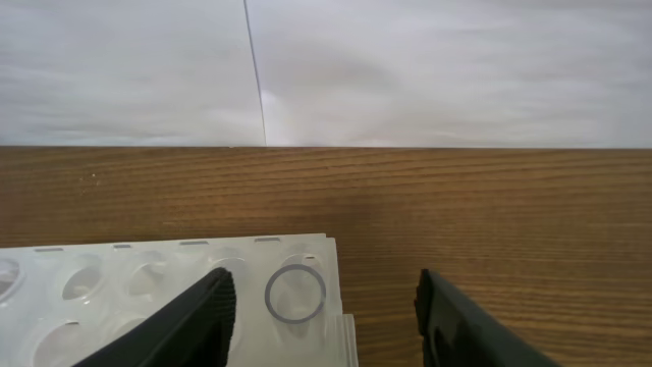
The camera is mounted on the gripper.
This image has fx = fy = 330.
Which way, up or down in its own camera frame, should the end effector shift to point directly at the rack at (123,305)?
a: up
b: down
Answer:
b
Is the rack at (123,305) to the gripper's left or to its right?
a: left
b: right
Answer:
a
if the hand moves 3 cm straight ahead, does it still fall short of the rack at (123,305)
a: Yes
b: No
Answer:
b
